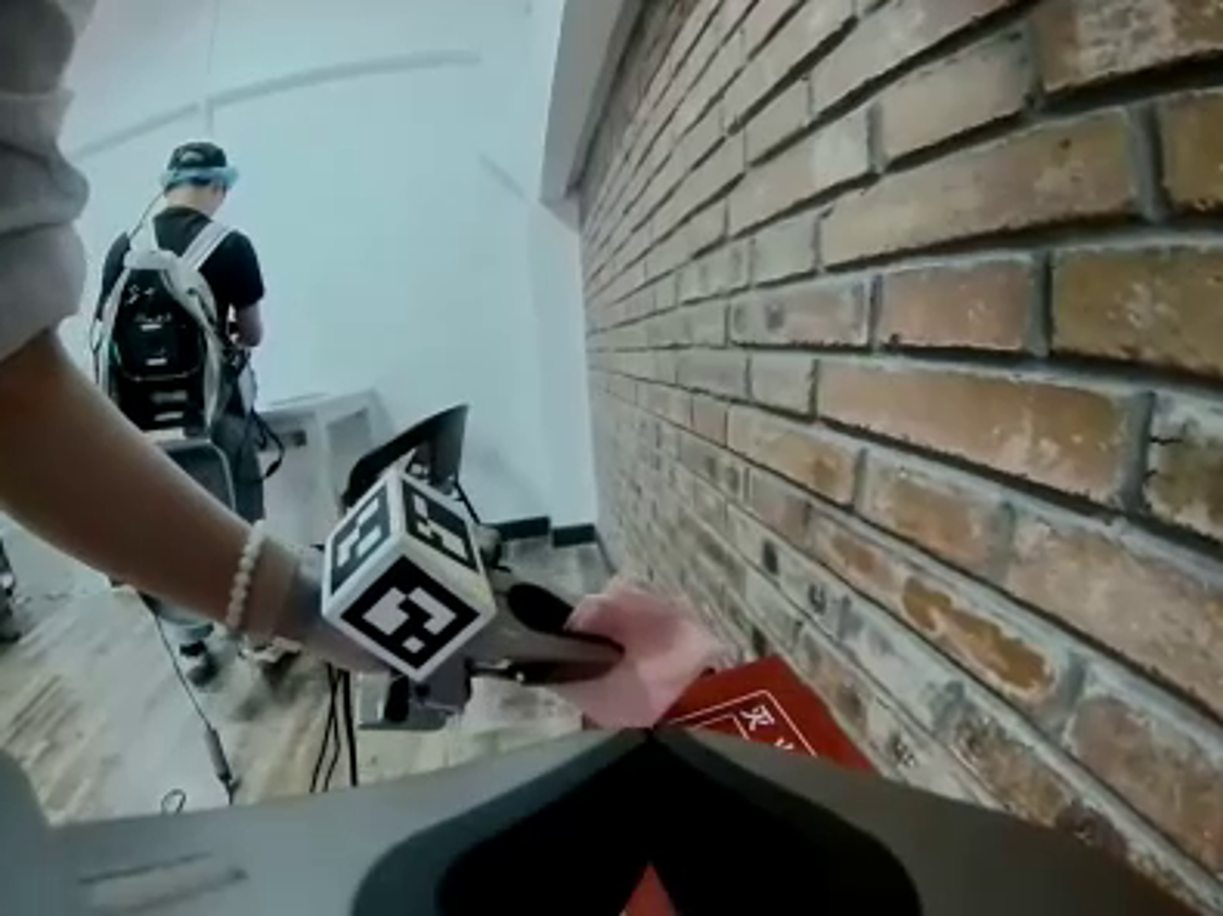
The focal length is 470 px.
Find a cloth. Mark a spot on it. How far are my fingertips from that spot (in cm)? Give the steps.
Where the fingertips would meet: pixel (629, 722), depth ≈ 10.7 cm
Cloth: pixel (667, 648), depth ≈ 33.8 cm
Ahead = object depth - fingertip depth = 33.8 - 10.7 = 23.1 cm
Right of the fingertips ≈ 1.4 cm
Down from the fingertips ≈ 5.5 cm
Total distance = √(ahead² + right² + down²) = √(23.1² + 1.4² + 5.5²) = 23.8 cm
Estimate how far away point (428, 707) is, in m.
0.268
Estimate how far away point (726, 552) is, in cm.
60.3
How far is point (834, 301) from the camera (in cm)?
32.2
